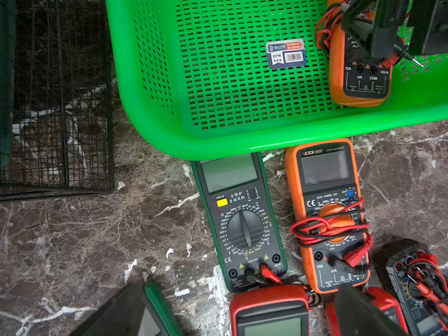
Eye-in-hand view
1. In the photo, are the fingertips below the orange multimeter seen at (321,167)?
Yes
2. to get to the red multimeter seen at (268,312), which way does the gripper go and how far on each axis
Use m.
Right: 0.032 meters, then down: 0.130 meters, then forward: 0.073 meters
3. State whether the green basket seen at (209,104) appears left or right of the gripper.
Left
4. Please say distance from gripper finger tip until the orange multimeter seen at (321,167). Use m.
0.190 meters
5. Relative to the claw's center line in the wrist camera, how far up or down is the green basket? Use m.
Up: 0.047 meters
